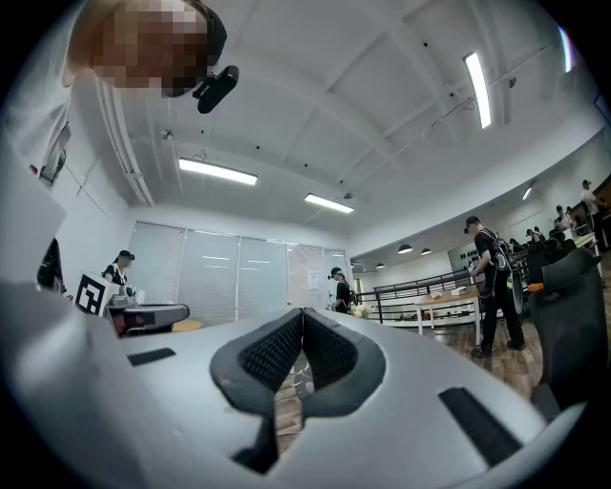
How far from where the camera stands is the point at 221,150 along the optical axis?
218.1 cm

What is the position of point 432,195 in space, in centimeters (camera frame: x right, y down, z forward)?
(282.6, -97.9, 249.4)

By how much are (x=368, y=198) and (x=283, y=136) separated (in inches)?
118.47

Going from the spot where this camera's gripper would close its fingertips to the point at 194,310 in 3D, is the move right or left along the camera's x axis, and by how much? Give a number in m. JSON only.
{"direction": "left", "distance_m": 1.970}

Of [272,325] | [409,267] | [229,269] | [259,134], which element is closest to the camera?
[272,325]

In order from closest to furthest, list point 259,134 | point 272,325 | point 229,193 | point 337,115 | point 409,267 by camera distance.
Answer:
point 272,325
point 337,115
point 259,134
point 229,193
point 409,267

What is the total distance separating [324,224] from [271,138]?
9.146 ft

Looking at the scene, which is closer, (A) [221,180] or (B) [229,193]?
(A) [221,180]

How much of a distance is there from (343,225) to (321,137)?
302.1 centimetres

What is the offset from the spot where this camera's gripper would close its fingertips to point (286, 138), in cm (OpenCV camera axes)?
(-33.4, -194.7, 224.3)

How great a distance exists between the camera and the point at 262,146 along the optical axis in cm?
245.7

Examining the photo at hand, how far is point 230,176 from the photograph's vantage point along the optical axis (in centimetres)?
195.3

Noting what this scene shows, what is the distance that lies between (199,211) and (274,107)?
2510 millimetres

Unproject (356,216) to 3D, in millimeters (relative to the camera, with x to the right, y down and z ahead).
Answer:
(1656, -750, 4460)

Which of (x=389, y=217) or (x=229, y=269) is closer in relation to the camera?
(x=229, y=269)

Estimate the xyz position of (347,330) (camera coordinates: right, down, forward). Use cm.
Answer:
(2.4, 5.2, 7.2)

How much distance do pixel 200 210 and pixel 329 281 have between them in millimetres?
3608

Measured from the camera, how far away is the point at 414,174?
2.857 m

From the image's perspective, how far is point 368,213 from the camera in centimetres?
407.5

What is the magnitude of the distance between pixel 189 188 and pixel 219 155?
114.5 cm

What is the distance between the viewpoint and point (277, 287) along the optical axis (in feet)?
9.898

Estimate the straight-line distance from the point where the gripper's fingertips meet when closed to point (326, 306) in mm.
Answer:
3781

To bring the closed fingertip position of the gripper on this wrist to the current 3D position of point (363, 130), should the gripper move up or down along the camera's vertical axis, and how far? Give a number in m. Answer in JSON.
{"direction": "up", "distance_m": 2.015}

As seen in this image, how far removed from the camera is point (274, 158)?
8.886ft

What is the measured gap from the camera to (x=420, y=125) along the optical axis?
190.5 cm

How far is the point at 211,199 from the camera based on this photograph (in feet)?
9.472

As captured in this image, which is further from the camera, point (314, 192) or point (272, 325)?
point (314, 192)
